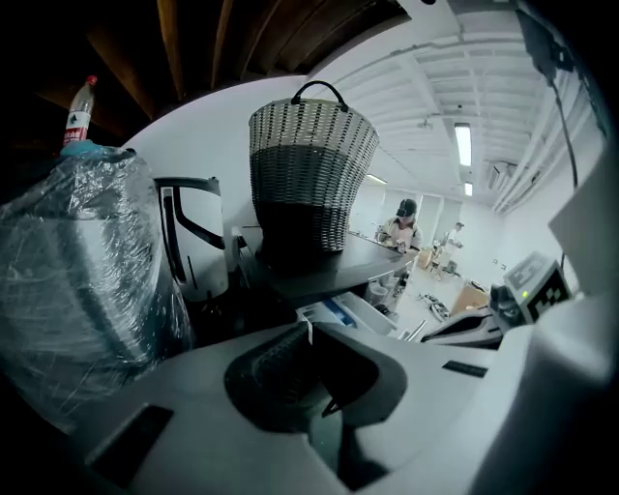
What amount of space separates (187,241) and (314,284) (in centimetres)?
93.1

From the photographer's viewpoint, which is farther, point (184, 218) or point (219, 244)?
point (219, 244)

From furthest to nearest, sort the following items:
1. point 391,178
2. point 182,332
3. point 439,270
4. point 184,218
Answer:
point 391,178, point 439,270, point 184,218, point 182,332

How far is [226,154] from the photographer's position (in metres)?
1.123

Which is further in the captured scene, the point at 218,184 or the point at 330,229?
the point at 218,184

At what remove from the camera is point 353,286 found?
0.287 metres

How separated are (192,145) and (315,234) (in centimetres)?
143.4

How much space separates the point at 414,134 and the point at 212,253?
3450mm

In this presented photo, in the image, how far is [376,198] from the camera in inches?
222.54

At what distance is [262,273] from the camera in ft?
0.953

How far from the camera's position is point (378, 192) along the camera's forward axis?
18.433 feet

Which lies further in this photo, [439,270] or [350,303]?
[439,270]

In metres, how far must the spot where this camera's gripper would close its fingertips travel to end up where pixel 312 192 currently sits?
0.332

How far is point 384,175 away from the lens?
15.067ft

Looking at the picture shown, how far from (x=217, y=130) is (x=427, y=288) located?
4.185 meters

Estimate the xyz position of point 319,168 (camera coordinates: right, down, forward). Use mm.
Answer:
(31, -208, 349)

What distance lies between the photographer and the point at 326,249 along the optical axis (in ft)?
1.462

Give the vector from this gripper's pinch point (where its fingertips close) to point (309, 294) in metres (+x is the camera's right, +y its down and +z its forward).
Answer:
(-0.004, 0.025, 0.132)

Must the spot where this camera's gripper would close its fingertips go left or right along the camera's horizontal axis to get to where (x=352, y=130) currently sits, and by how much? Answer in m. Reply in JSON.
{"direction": "right", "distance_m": 0.113}

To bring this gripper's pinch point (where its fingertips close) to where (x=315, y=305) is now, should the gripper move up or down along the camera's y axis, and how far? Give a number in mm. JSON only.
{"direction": "down", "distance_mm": 66}

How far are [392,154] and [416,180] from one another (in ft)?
6.824

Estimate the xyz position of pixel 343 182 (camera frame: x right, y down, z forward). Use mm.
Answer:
(105, -194, 397)

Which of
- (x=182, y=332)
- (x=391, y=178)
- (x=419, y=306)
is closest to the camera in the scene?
(x=182, y=332)

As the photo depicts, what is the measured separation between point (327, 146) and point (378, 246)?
496 mm

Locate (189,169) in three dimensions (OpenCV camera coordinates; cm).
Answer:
(-105.2, -70.2, 98.2)

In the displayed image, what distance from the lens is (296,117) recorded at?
0.295 meters

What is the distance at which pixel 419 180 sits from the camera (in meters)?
4.022
